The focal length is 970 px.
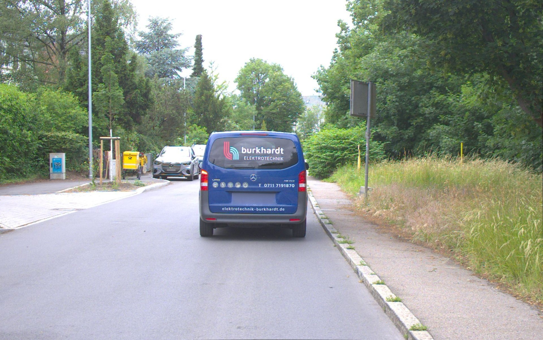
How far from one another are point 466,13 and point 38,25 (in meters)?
34.1

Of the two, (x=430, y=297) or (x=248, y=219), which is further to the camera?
(x=248, y=219)

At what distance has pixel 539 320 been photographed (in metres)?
8.51

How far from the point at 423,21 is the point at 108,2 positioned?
3224 centimetres

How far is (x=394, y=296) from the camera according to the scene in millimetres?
9588

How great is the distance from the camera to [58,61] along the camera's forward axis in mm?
53716

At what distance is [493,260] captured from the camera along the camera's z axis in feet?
39.9

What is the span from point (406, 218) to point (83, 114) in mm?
26093

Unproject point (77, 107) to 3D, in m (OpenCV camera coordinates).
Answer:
(-8.60, -2.62, 43.45)

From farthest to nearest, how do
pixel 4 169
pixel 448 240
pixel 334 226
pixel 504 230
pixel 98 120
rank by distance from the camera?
pixel 98 120 → pixel 4 169 → pixel 334 226 → pixel 448 240 → pixel 504 230

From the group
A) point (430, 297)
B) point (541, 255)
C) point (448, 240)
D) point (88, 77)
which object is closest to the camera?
point (430, 297)

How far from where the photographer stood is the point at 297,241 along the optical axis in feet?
54.1

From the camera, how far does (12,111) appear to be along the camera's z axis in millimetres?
35540

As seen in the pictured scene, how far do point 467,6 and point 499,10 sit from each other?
147 centimetres

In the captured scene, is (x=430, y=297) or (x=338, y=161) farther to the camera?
(x=338, y=161)

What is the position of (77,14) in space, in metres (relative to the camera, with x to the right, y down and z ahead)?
(-9.90, -7.77, 49.80)

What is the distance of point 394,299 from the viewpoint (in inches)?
368

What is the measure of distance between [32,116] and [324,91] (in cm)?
2648

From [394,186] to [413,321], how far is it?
56.1 feet

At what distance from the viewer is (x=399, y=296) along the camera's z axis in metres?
9.66

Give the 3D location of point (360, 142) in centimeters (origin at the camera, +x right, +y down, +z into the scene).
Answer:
(448, -119, 4776)

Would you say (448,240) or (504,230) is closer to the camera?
(504,230)

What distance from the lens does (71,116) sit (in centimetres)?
4308
